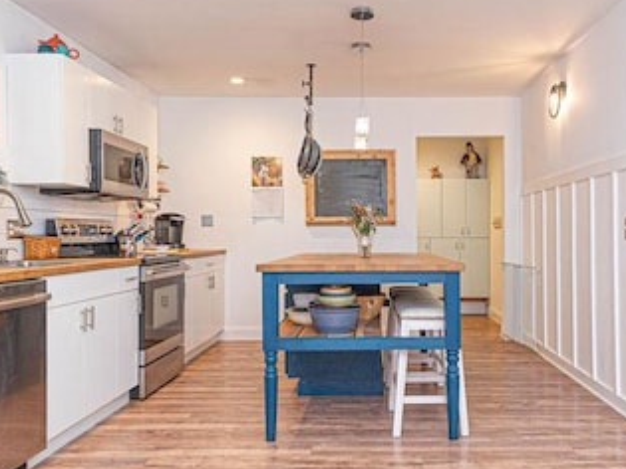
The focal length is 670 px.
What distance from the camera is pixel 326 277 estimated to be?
3.43 m

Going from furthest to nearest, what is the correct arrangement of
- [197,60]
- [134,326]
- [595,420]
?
[197,60]
[134,326]
[595,420]

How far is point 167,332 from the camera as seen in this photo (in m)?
4.75

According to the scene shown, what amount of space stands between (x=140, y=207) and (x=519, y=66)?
11.4 ft

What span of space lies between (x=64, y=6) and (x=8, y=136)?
2.80 feet

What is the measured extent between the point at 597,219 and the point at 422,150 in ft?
15.8

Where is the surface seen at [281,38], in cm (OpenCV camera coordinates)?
(-21, -135, 465)

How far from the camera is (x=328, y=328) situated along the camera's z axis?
352 cm

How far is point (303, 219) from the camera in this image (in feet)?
21.8

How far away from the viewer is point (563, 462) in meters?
2.96

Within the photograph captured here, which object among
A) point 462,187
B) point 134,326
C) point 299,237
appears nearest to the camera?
point 134,326

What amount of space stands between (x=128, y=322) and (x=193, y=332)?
1.40 meters

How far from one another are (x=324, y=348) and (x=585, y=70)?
266 cm

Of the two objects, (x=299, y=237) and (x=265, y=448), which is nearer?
(x=265, y=448)

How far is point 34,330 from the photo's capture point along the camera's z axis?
2.99 meters

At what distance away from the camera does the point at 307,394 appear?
4.23 meters

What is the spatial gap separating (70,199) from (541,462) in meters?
3.46

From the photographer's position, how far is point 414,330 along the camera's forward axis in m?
3.46

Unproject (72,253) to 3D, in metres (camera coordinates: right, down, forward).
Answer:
(-1.49, 0.12, 4.32)

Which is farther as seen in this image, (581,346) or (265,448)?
(581,346)

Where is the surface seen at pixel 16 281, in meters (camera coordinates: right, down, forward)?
(-1.20, 0.19, 2.83)

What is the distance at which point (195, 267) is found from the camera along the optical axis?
5.55 meters

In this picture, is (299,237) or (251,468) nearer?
(251,468)
